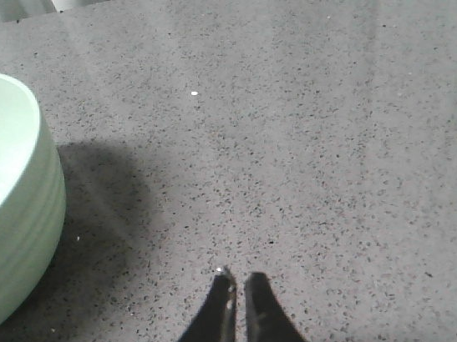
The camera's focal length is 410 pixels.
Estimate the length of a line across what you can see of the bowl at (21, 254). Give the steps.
True size ~ 13.4 cm
Opposite edges: (15, 79), (15, 309)
Size in the image = 309 - 79 = 230 px
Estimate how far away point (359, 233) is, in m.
0.25
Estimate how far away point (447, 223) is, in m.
0.24
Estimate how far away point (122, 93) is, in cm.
39.8
